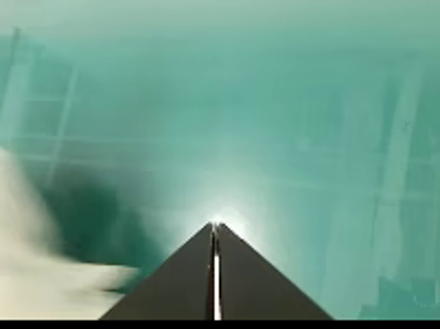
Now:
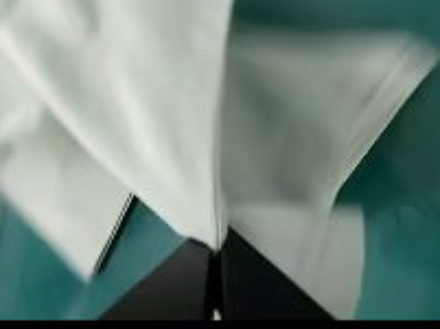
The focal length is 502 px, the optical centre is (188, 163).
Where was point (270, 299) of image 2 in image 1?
on the gripper
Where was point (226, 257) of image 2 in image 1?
on the gripper
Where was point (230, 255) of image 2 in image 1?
on the gripper
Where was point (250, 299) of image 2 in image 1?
on the gripper
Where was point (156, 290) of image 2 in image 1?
on the gripper
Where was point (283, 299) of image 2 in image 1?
on the gripper
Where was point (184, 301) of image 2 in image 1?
on the gripper
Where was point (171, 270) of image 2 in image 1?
on the gripper
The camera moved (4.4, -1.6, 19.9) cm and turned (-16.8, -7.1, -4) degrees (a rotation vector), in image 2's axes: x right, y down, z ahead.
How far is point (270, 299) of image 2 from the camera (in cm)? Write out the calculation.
Same point in image 1: it moves with the camera, so can't triangulate
Depth ≈ 11.0 cm
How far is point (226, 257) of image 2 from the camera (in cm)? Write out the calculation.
Same point in image 1: it moves with the camera, so can't triangulate
Depth ≈ 13.6 cm
